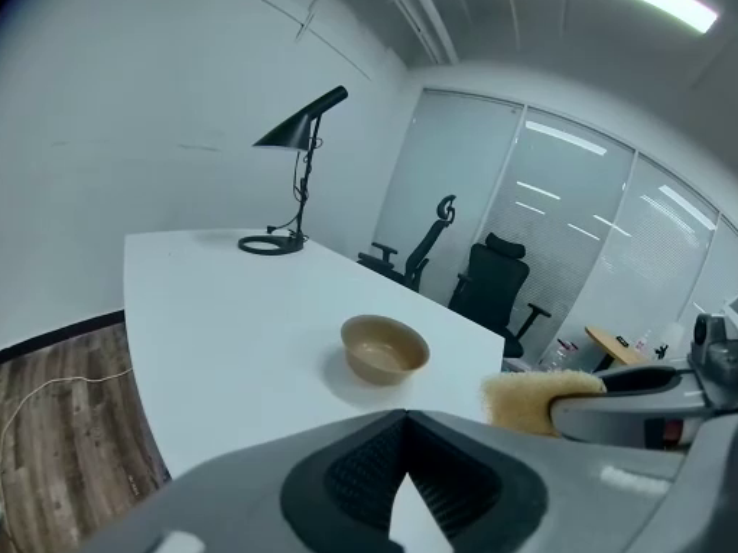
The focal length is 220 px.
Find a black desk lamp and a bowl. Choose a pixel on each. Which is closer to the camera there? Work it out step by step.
Black desk lamp: pixel (293, 129), depth ≈ 43.9 cm
Bowl: pixel (386, 348), depth ≈ 30.3 cm
Depths: 30.3 < 43.9
Answer: bowl
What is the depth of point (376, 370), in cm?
23.8
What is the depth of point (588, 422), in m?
0.10
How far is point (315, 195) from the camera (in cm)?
165.8
